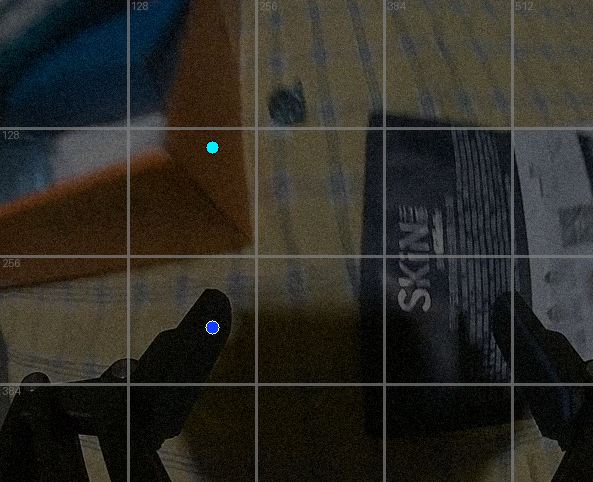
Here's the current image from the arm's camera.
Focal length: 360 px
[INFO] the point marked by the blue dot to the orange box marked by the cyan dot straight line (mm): 72
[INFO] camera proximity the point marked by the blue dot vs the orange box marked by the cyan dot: point marked by the blue dot
